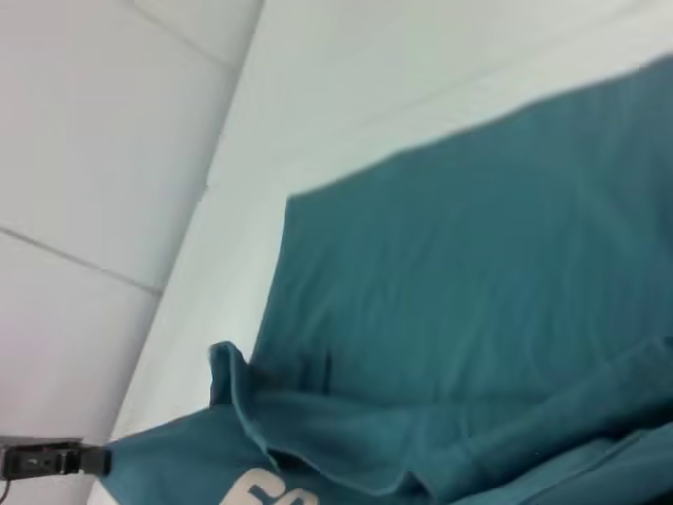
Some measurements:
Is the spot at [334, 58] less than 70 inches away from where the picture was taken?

yes

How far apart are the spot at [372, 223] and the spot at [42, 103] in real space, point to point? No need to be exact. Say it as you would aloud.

twenty-four inches

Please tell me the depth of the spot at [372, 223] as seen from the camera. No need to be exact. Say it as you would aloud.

twenty-three inches

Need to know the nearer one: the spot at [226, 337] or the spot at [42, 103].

the spot at [226, 337]

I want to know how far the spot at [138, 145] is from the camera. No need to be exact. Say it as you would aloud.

forty inches

